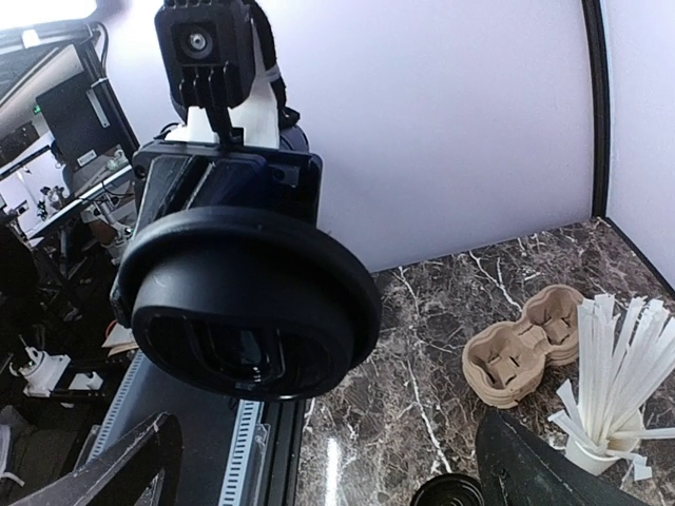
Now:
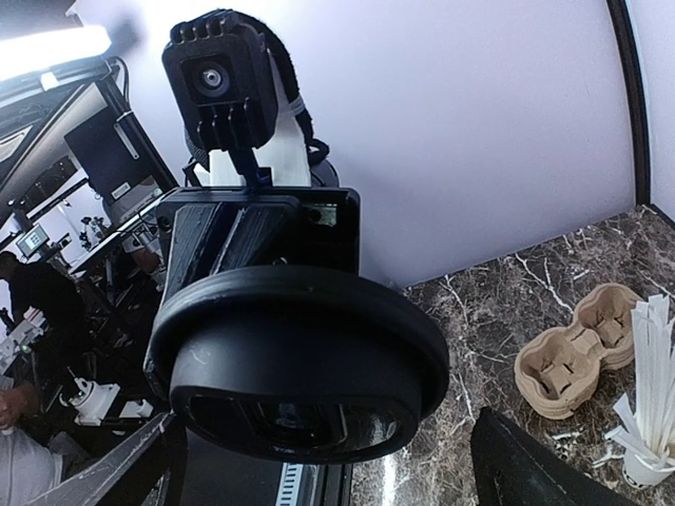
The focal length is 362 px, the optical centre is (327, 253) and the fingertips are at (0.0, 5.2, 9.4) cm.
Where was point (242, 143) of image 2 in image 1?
[218, 103]
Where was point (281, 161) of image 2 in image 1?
[253, 124]
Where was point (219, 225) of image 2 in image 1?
[190, 175]
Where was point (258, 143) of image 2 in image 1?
[233, 104]
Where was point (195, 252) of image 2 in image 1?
[166, 197]
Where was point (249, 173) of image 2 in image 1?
[223, 131]
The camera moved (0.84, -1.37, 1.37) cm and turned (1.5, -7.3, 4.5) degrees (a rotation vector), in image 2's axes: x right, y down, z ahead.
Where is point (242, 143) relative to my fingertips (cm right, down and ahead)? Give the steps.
Same point in image 1: (218, 103)
Lens distortion: too large to triangulate
Estimated depth ≈ 13.8 cm
Right of the camera ≈ -3.4 cm
Down from the camera ≈ -4.4 cm
Offset = (right, down, depth) - fingertips = (-3.4, -4.4, 13.8) - (0.0, 5.2, 9.4) = (-3.4, -9.6, 4.4) cm
Between the fingers? no
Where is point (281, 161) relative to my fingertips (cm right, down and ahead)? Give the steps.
Same point in image 1: (253, 124)
Lens distortion: too large to triangulate
Estimated depth ≈ 17.2 cm
Right of the camera ≈ -2.3 cm
Down from the camera ≈ -4.5 cm
Offset = (right, down, depth) - fingertips = (-2.3, -4.5, 17.2) - (0.0, 5.2, 9.4) = (-2.3, -9.7, 7.8) cm
Between the fingers? no
